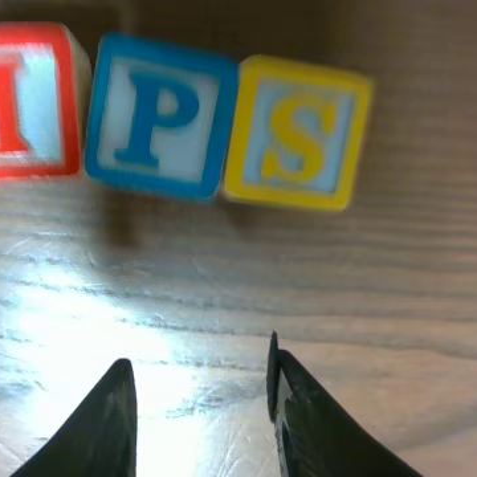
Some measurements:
**Question:** Relative to the block at x=301, y=106, is the gripper on the right or the left in this photo?
**Answer:** Left

**Question:** If the gripper were moved 0.04 m forward, would its fingertips pass beyond the block at x=301, y=106?
**Answer:** Yes

**Question:** robot gripper, reach the block at x=301, y=106: which vertical image direction?
**Answer:** Up

